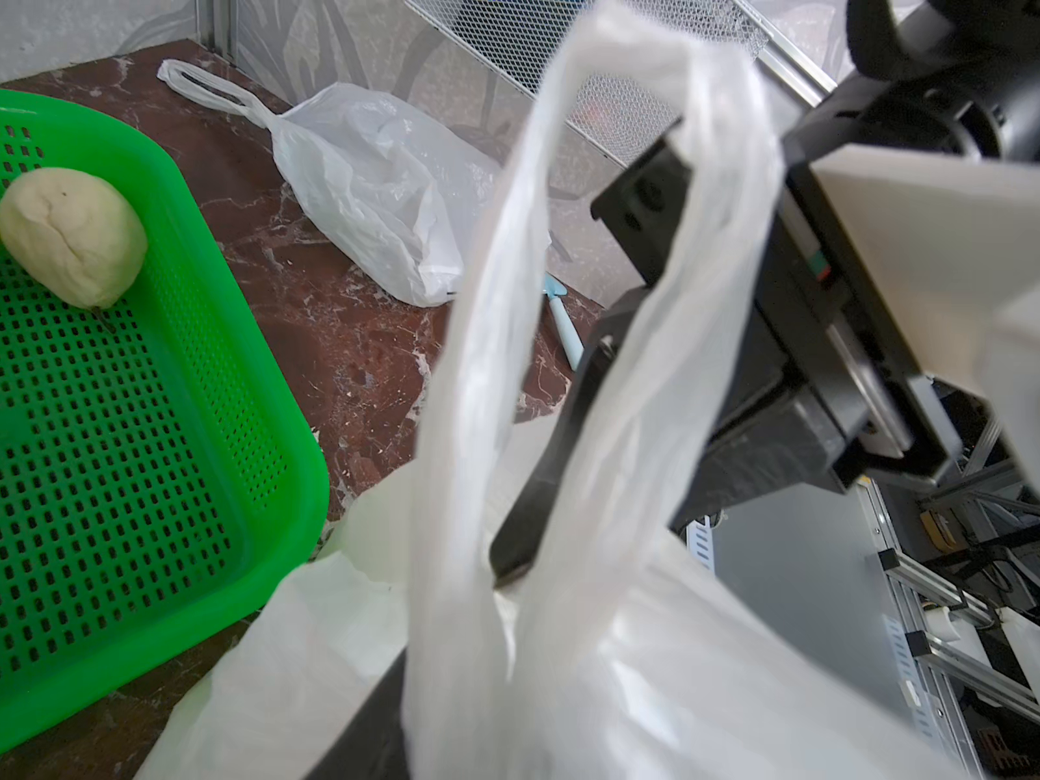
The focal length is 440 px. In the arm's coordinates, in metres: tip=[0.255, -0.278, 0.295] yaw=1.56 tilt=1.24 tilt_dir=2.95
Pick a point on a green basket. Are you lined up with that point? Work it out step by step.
Green basket: pixel (134, 472)
Where the gripper would land if it went straight down: (350, 746)
Gap right in the picture ≈ -0.180 m
Gap up in the picture ≈ 0.133 m
Picture right, in the arm's axes = (cos(yaw), sin(yaw)) = (cos(1.56), sin(1.56)) = (0.011, 1.000)
Picture up, in the arm's axes = (-sin(yaw), cos(yaw)) = (-1.000, 0.011)
Move = gap right × picture right + gap up × picture up = -0.180 × (0.011, 1.000) + 0.133 × (-1.000, 0.011) = (-0.135, -0.179) m
New position = tip + move = (0.255, -0.278) + (-0.135, -0.179) = (0.120, -0.457) m
Length of the move = √((-0.135)² + (-0.179)²) = 0.224 m
Lined up (within 0.02 m)? 0.224 ≥ 0.02, so no
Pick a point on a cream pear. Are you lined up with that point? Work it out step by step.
Cream pear: pixel (71, 236)
Where the gripper would land if it went straight down: (350, 746)
Gap right in the picture ≈ -0.271 m
Gap up in the picture ≈ 0.253 m
Picture right, in the arm's axes = (cos(yaw), sin(yaw)) = (cos(1.56), sin(1.56)) = (0.011, 1.000)
Picture up, in the arm's axes = (-sin(yaw), cos(yaw)) = (-1.000, 0.011)
Move = gap right × picture right + gap up × picture up = -0.271 × (0.011, 1.000) + 0.253 × (-1.000, 0.011) = (-0.256, -0.268) m
New position = tip + move = (0.255, -0.278) + (-0.256, -0.268) = (-0.001, -0.546) m
Length of the move = √((-0.256)² + (-0.268)²) = 0.371 m
Lined up (within 0.02 m)? 0.371 ≥ 0.02, so no
